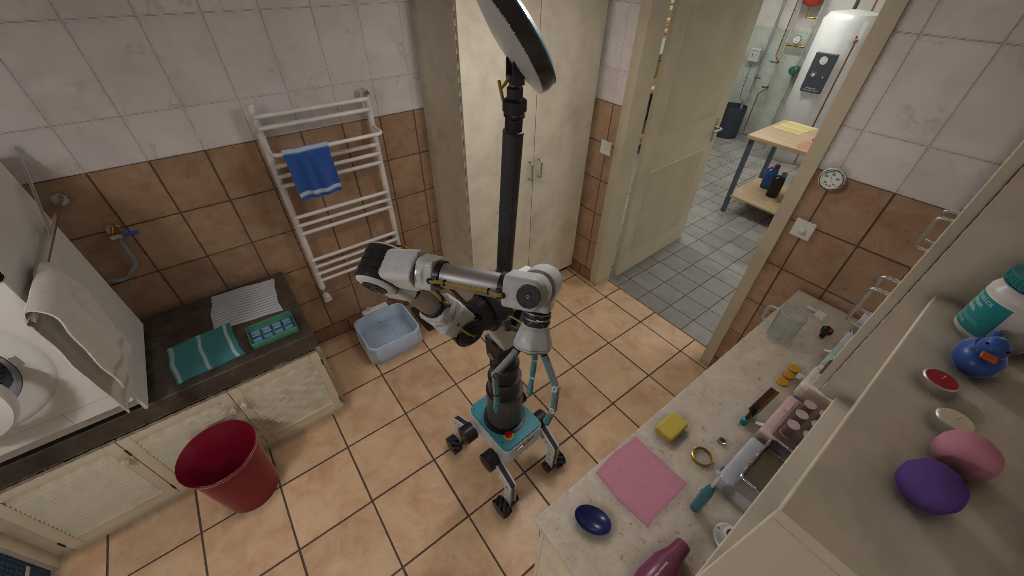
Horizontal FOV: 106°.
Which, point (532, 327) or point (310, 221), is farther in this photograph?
point (310, 221)

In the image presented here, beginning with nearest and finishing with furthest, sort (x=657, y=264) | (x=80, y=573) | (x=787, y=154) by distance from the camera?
(x=80, y=573), (x=657, y=264), (x=787, y=154)

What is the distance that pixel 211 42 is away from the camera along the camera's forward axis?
157.3 centimetres

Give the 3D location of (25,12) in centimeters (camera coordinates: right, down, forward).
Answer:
(-159.5, -90.3, 127.2)

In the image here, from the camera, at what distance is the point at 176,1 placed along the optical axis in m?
1.458

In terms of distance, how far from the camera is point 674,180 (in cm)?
302.1

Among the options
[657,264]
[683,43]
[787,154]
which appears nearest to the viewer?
[683,43]

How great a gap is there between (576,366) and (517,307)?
1.931 metres

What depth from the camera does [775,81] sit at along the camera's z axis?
5301mm

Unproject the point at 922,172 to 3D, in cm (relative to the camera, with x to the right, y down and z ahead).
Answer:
(150.4, -42.3, 142.1)

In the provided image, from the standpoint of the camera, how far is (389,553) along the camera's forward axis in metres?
1.749

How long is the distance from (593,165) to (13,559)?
11.113ft

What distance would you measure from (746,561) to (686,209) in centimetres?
341.2

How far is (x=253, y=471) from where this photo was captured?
1759 mm

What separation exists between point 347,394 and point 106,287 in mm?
1211

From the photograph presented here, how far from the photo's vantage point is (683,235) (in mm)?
3759

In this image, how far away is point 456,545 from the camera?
1.776 m

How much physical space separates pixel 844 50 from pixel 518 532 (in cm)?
570.5

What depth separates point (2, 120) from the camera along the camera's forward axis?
53.51 inches

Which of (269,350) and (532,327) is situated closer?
(532,327)

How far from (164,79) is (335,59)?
67.8 centimetres

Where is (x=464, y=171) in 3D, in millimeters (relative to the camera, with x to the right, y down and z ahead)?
(-264, -647, 2154)

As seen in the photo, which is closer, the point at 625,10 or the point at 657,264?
the point at 625,10
